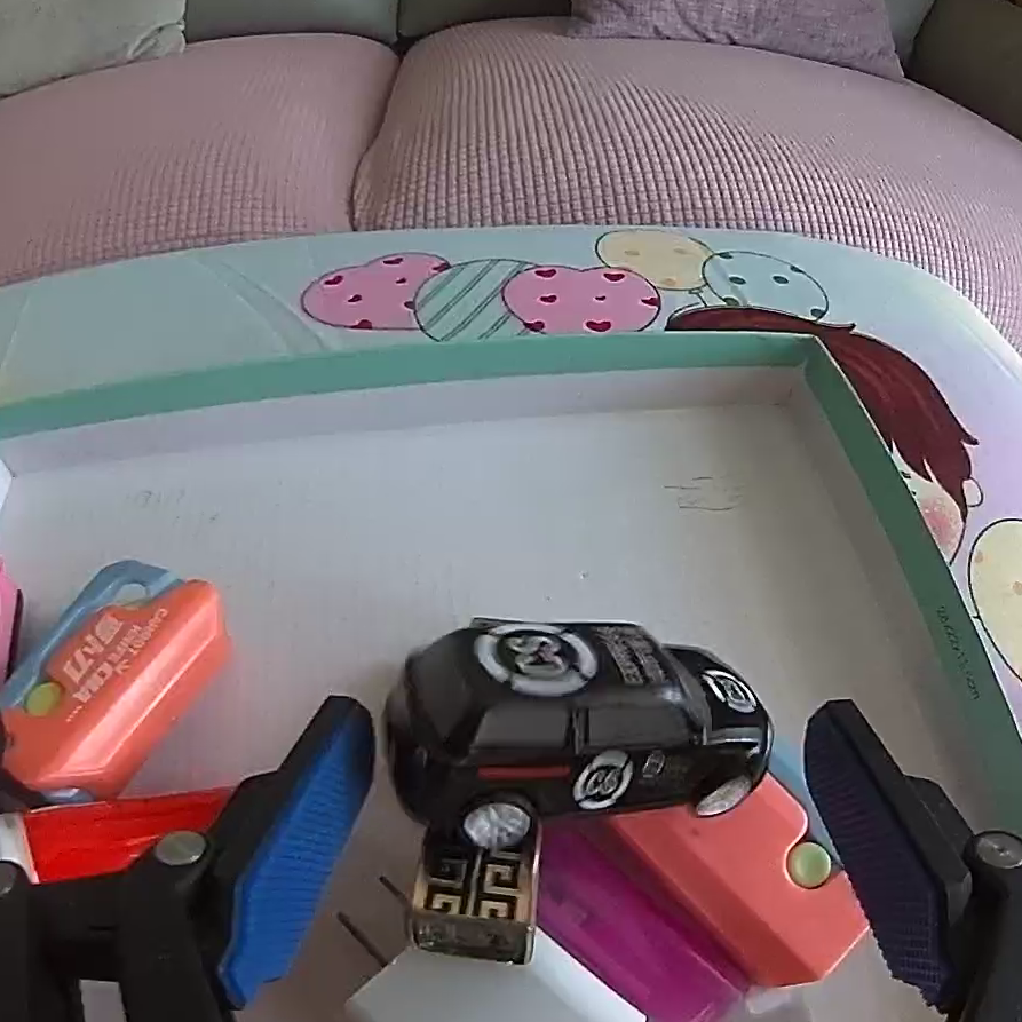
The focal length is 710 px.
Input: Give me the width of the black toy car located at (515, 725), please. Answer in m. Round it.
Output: around 0.03 metres
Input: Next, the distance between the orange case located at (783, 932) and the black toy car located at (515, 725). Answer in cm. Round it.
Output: around 7 centimetres
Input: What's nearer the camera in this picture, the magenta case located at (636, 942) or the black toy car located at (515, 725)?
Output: the black toy car
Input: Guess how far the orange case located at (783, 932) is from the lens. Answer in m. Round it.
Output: around 0.12 metres
